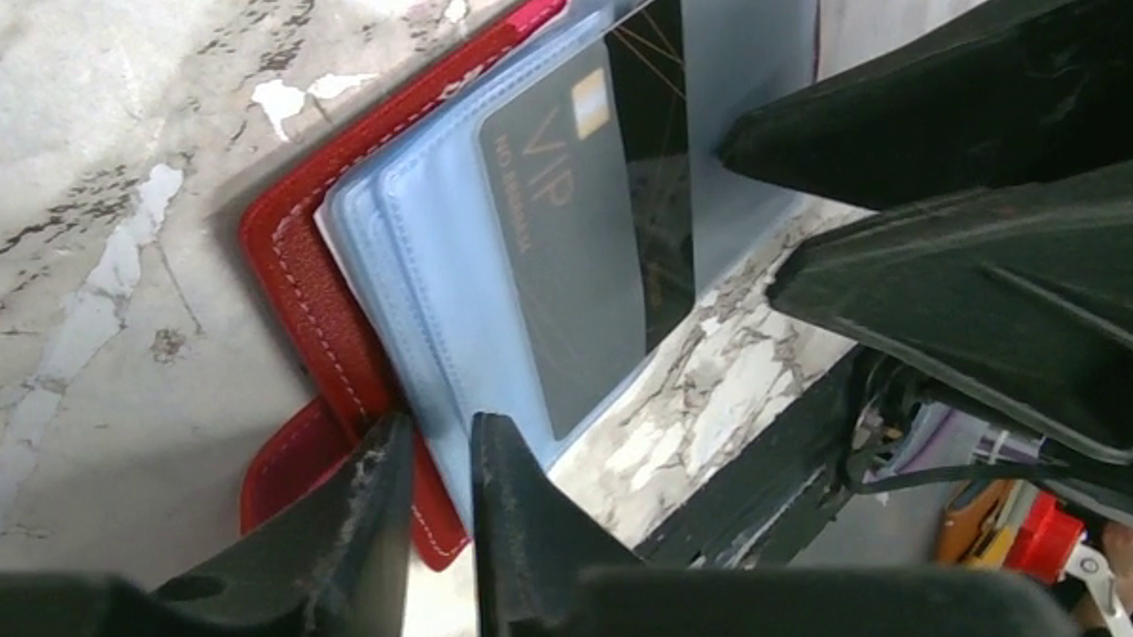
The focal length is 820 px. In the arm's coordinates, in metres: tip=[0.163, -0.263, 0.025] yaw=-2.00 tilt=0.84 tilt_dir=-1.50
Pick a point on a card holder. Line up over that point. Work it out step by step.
Card holder: pixel (326, 325)
Where the gripper would land: (434, 422)
Offset right in the image ≈ -0.017 m
Offset up in the image ≈ 0.024 m
Image right, in the arm's axes = (cos(yaw), sin(yaw)) = (cos(-2.00), sin(-2.00)) = (-0.416, -0.909)
Image up, in the arm's axes = (-sin(yaw), cos(yaw)) = (0.909, -0.416)
Move = offset right × image right + offset up × image up = -0.017 × (-0.416, -0.909) + 0.024 × (0.909, -0.416) = (0.029, 0.005) m
Goal = tip + move = (0.163, -0.263) + (0.029, 0.005) = (0.192, -0.258) m
Length of the move = √(0.029² + 0.005²) = 0.029 m
Lined up to begin with (within 0.02 m)? 0.029 ≥ 0.02, so no
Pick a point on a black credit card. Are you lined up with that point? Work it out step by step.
Black credit card: pixel (588, 156)
Where the gripper would land: (434, 422)
Offset right in the image ≈ 0.041 m
Offset up in the image ≈ 0.041 m
Image right, in the arm's axes = (cos(yaw), sin(yaw)) = (cos(-2.00), sin(-2.00)) = (-0.416, -0.909)
Image up, in the arm's axes = (-sin(yaw), cos(yaw)) = (0.909, -0.416)
Move = offset right × image right + offset up × image up = 0.041 × (-0.416, -0.909) + 0.041 × (0.909, -0.416) = (0.020, -0.054) m
Goal = tip + move = (0.163, -0.263) + (0.020, -0.054) = (0.183, -0.317) m
Length of the move = √(0.020² + (-0.054)²) = 0.058 m
Lined up (within 0.02 m)? 0.058 ≥ 0.02, so no
